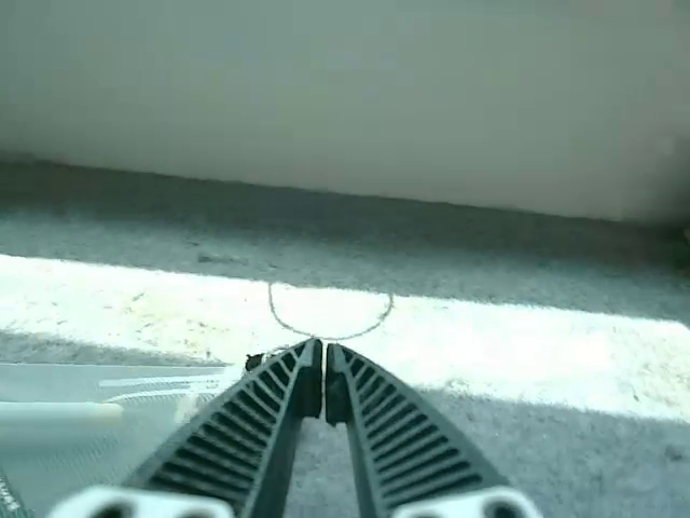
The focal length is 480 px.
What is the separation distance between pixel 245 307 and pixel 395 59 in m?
0.242

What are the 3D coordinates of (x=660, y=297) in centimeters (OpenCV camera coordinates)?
(24.7, 3.1, 39.8)

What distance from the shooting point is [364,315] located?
353 millimetres

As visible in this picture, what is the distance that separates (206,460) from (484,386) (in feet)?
0.833

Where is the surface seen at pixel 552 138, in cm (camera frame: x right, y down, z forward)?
(17.9, -11.1, 45.0)

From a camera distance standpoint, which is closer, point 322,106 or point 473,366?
point 473,366

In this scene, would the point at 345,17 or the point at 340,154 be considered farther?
the point at 340,154

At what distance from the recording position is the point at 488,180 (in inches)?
18.87

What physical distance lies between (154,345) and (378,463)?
0.267 meters

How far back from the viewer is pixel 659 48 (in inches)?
15.39

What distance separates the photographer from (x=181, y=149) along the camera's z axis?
18.69 inches

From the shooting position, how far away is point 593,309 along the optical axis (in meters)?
0.379

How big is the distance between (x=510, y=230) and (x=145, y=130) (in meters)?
0.360

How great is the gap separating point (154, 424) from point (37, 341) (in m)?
0.108

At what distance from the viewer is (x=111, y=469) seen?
0.248 meters

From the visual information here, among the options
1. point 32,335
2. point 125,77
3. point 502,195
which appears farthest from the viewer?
point 502,195

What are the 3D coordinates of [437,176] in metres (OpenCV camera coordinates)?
(0.078, -0.082, 0.481)

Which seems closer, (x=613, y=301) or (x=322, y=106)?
(x=613, y=301)

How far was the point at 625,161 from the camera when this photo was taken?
458 mm

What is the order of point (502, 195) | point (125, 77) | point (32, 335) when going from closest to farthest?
1. point (32, 335)
2. point (125, 77)
3. point (502, 195)

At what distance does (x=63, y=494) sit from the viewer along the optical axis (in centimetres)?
23.6

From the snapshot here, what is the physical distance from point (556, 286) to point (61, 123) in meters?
0.474

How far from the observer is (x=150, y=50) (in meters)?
0.420
